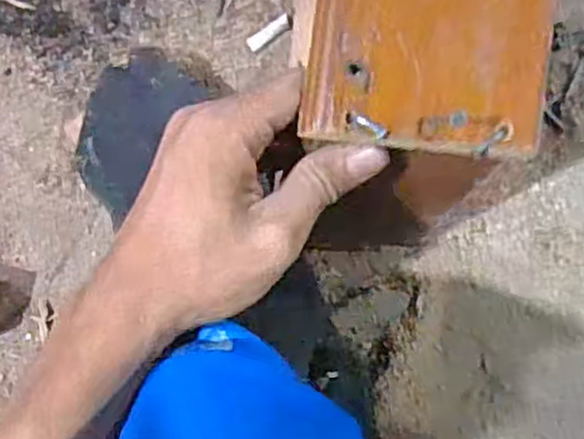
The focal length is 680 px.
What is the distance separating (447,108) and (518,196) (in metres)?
0.203

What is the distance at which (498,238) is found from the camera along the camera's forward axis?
1.513ft

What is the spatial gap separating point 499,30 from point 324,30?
65 mm

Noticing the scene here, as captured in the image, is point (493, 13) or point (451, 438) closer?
point (493, 13)

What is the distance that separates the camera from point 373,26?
28.5 centimetres

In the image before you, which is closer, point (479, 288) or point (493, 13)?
point (493, 13)

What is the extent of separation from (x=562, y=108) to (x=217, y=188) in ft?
0.942

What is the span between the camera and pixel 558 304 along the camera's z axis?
459mm

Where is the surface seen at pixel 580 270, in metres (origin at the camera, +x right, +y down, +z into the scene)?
(0.174, 0.035, 0.463)

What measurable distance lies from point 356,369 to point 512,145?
0.196m

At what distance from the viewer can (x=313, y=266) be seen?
1.479ft

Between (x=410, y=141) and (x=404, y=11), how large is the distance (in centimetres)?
5.0

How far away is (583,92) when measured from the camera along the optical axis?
476 mm

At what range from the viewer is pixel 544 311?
45.9cm

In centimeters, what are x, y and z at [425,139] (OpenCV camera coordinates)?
(4.9, -2.9, 28.1)

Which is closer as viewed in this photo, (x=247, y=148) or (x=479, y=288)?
(x=247, y=148)

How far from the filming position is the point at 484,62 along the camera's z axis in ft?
0.937

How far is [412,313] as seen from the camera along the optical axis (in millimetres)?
440

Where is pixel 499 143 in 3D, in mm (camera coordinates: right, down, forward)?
(75, -27, 284)

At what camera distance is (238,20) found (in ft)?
1.548

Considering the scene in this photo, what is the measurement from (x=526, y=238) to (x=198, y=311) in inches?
10.33
